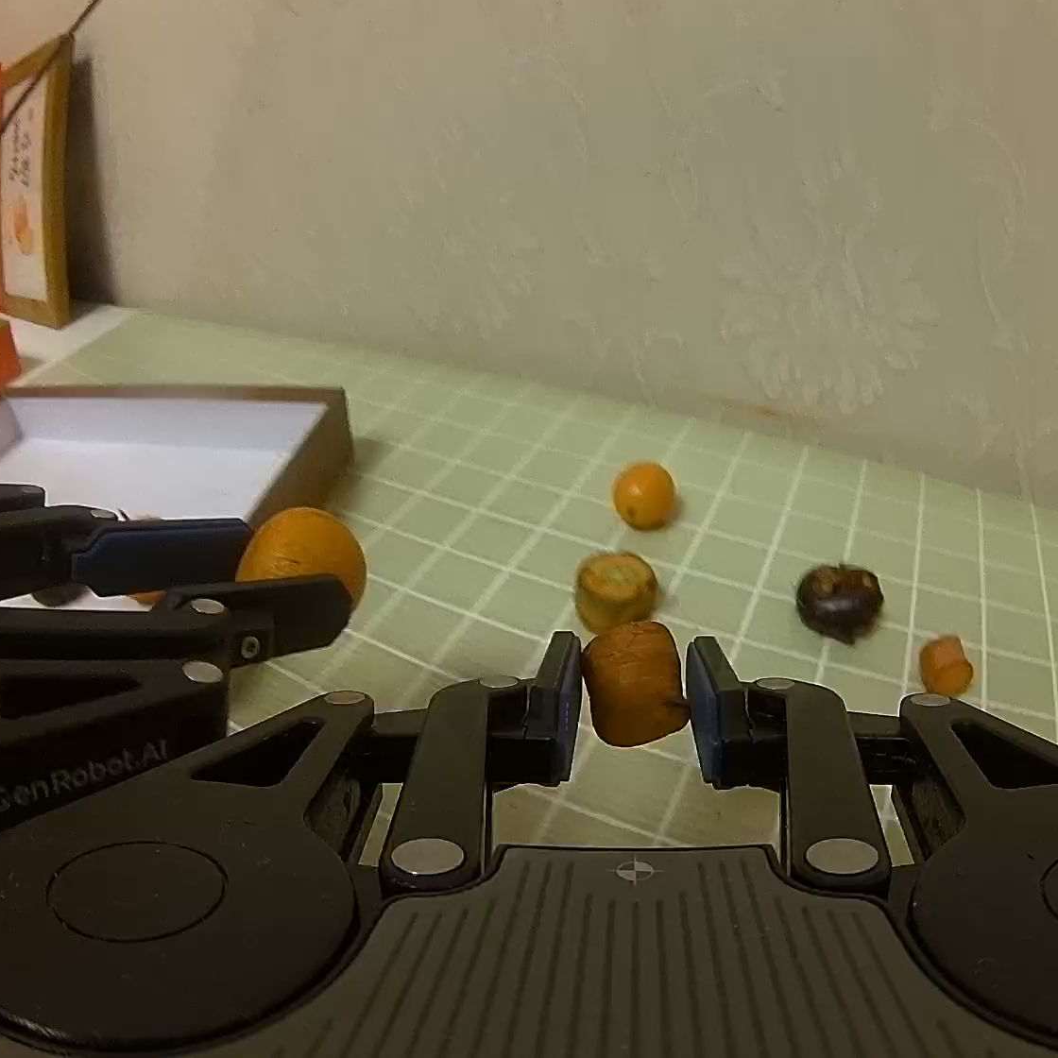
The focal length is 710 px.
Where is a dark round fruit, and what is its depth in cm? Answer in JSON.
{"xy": [840, 601], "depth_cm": 29.6}
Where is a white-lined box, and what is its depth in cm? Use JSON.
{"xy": [164, 444], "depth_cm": 40.1}
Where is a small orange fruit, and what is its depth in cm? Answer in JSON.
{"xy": [645, 493], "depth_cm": 35.2}
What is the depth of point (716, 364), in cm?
46.1
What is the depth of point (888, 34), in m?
0.317
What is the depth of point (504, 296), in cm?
49.2
